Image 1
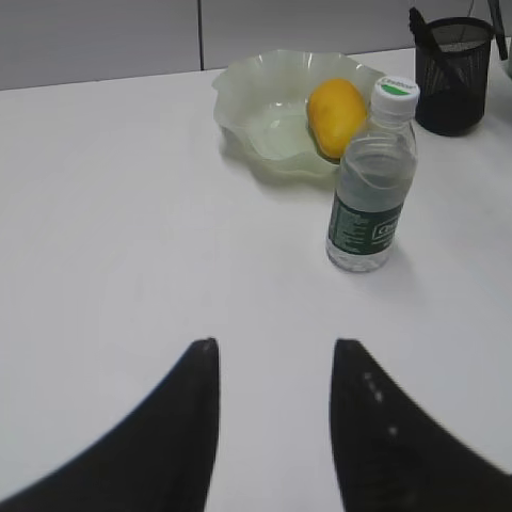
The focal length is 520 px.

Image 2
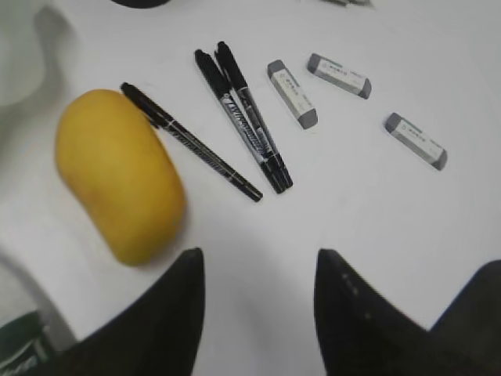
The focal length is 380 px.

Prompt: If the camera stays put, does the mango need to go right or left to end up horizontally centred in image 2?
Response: right

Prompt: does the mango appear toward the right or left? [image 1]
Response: right

